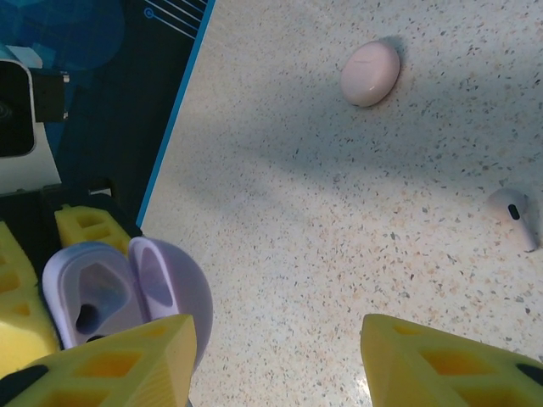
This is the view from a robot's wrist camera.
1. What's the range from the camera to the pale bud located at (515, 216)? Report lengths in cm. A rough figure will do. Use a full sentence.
From the lens, the pale bud located at (515, 216) is about 16 centimeters away.
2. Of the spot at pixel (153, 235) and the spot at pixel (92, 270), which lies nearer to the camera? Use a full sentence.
Of the spot at pixel (153, 235) and the spot at pixel (92, 270), the one in front from the camera's view is the spot at pixel (92, 270).
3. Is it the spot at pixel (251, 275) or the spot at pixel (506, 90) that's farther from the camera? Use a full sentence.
Out of the spot at pixel (251, 275) and the spot at pixel (506, 90), the one further from the camera is the spot at pixel (251, 275).
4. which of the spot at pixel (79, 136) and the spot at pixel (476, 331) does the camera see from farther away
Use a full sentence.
Between the spot at pixel (79, 136) and the spot at pixel (476, 331), the object deeper in the scene is the spot at pixel (79, 136).
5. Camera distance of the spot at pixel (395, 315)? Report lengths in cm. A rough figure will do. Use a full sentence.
From the lens, the spot at pixel (395, 315) is about 21 centimeters away.
